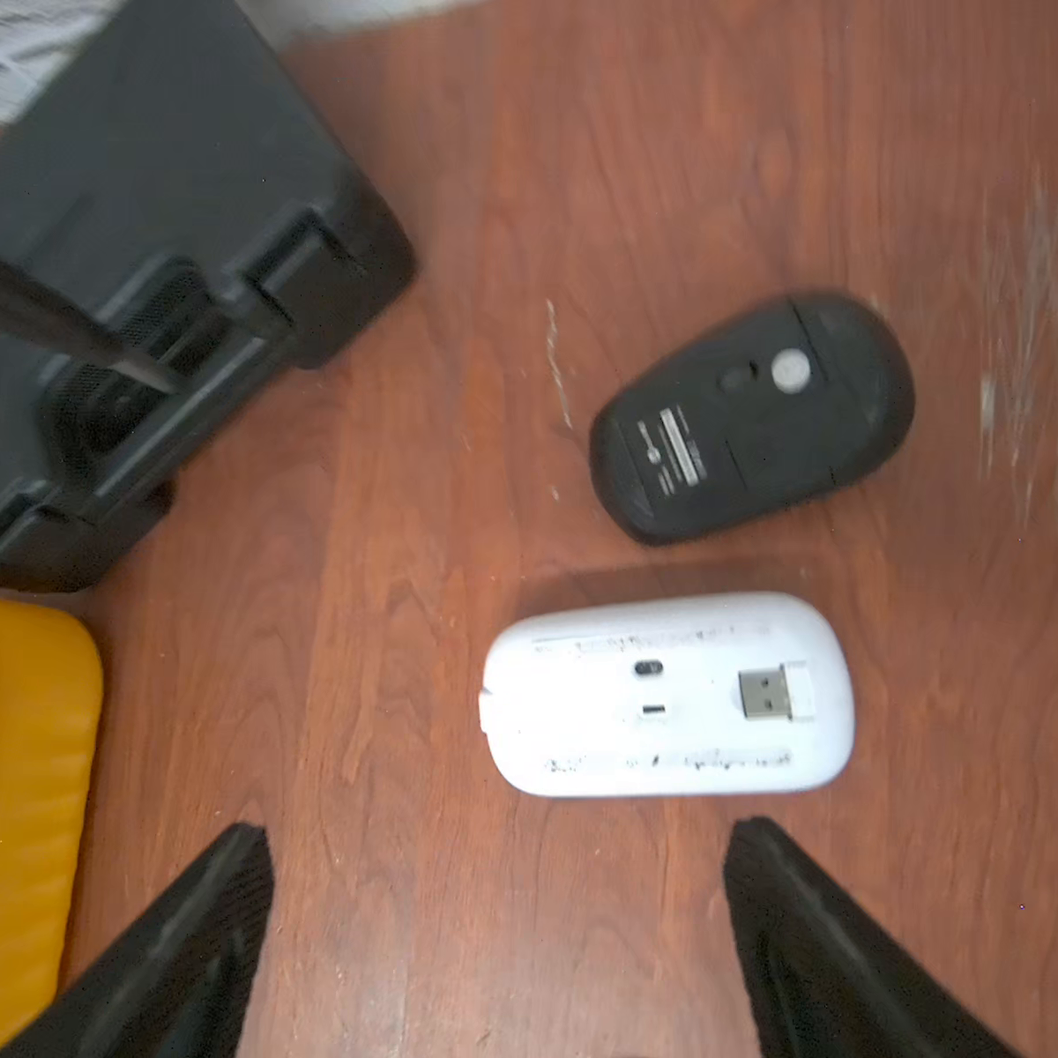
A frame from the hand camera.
In terms of width, is the black mouse at column 774, row 409 larger than 40 millimeters? True or false? true
Keeping the camera still, which direction would the black mouse at column 774, row 409 have to move to be centred left-to-right in the image? Answer left or right. left
As the camera sees it, how much left or right, up or down, and forward or back does the black mouse at column 774, row 409 need to travel to get to the white mouse at column 681, row 696? Answer in millimeters. Use signs: + is right and up and forward. -31, -84, -4
